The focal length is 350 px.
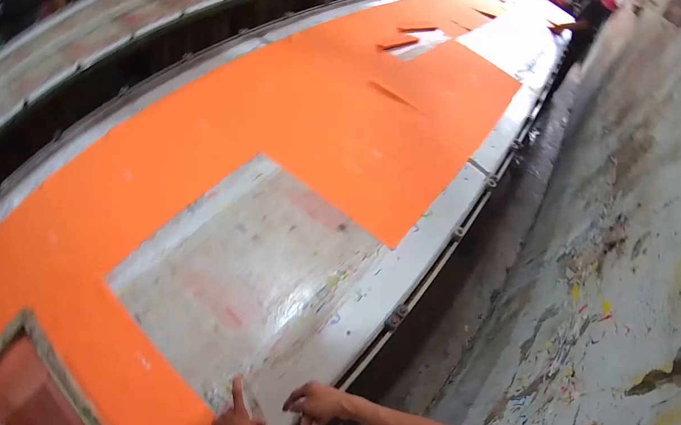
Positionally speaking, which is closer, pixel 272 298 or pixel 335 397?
pixel 335 397

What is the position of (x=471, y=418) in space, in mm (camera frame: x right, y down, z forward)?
(444, 641, 918)

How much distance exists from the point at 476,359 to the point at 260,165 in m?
1.14

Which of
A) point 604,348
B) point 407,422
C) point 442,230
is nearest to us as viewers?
point 407,422

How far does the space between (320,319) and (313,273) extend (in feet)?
0.37

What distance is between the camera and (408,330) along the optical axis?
170.5 centimetres

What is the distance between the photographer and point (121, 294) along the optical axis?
0.69 meters

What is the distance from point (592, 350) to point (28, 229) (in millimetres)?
1681

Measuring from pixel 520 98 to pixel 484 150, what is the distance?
0.51 meters

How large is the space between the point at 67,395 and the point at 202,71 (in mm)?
1065

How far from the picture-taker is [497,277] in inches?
67.43

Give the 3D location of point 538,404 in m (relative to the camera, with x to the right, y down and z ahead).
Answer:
(0.521, 0.458, 0.675)

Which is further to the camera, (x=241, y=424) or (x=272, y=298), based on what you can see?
(x=272, y=298)

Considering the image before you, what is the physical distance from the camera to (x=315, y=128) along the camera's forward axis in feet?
3.43

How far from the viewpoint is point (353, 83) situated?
1.09 metres

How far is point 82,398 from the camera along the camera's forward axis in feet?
1.52

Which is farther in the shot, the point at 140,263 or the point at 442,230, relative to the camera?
the point at 442,230

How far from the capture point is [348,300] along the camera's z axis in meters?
0.79

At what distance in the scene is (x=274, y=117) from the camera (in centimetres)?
103.5

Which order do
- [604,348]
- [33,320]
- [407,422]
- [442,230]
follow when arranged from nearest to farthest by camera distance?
[407,422], [33,320], [604,348], [442,230]

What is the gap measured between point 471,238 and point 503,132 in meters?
0.94

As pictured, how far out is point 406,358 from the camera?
154.5 cm

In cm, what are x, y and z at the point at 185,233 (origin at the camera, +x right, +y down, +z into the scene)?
(-38.4, 4.7, 80.6)
